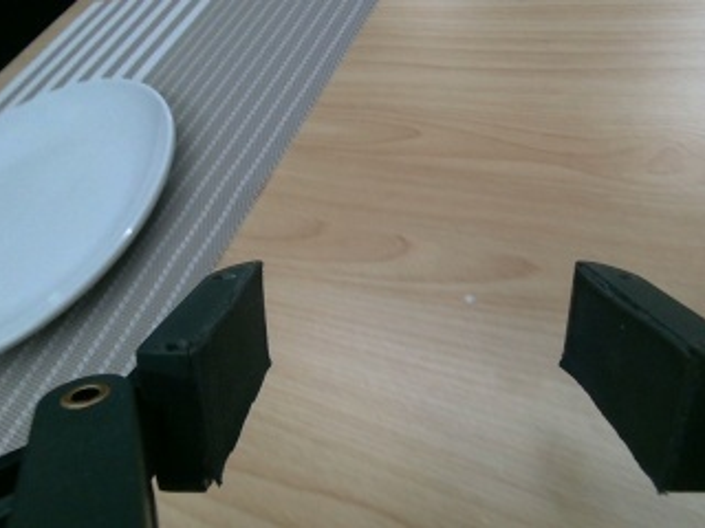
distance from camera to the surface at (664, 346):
7 cm
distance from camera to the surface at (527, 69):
23 cm
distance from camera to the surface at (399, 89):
25 cm
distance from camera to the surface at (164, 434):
7 cm
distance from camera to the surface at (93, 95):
32 cm
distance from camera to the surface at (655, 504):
13 cm
